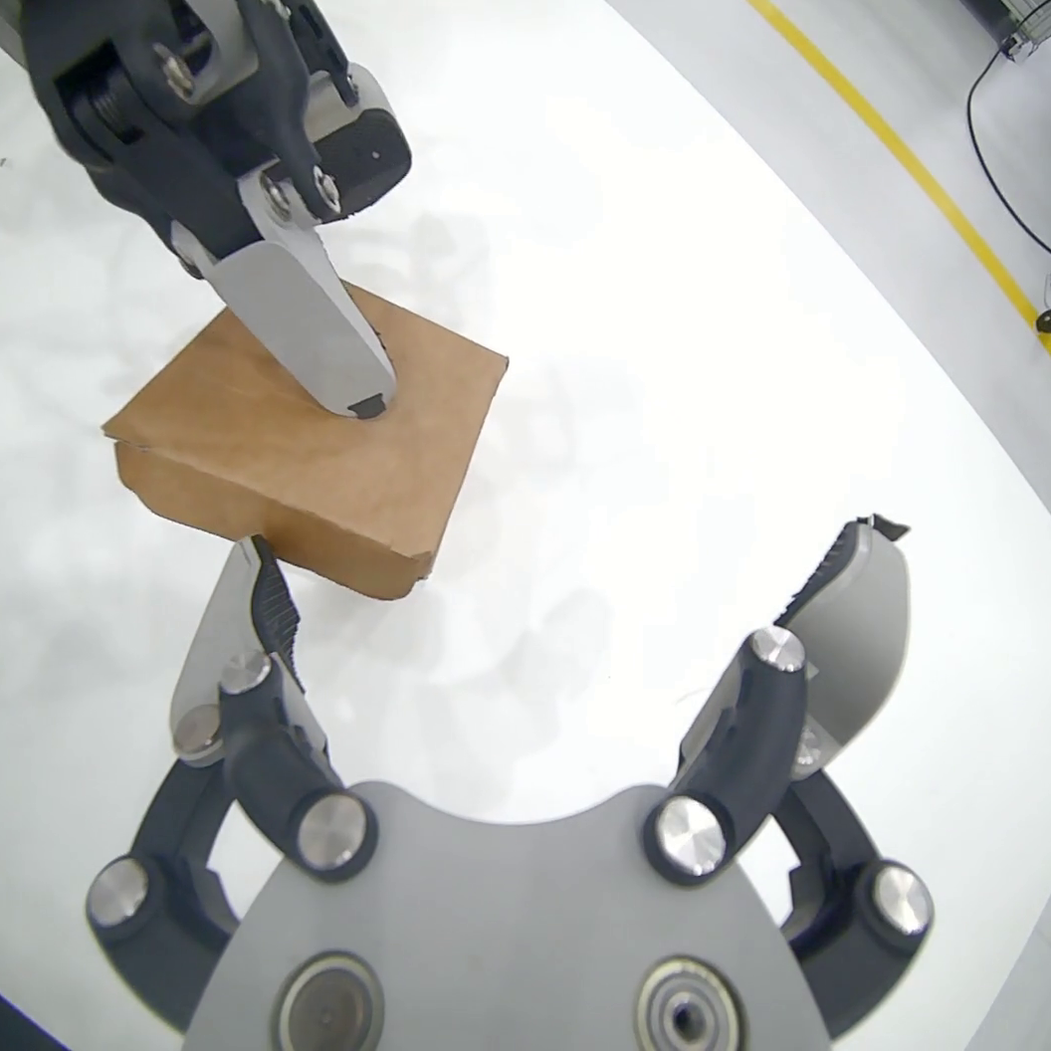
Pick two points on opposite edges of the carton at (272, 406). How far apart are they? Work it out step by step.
Real span ~ 8.0 cm
Edges: (166, 365), (463, 480)
Span in the image = sqrt((463 - 166)**2 + (480 - 365)**2) = 318 px
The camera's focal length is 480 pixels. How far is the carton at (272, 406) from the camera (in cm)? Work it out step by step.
Depth = focal length * real span / span in the image = 480 * 8.0 / 318 = 12.1 cm
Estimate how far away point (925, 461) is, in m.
0.30
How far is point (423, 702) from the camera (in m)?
0.22
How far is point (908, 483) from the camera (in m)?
0.30
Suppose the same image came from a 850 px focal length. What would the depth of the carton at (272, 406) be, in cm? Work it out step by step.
Depth = focal length * real span / span in the image = 850 * 8.0 / 318 = 21.4 cm
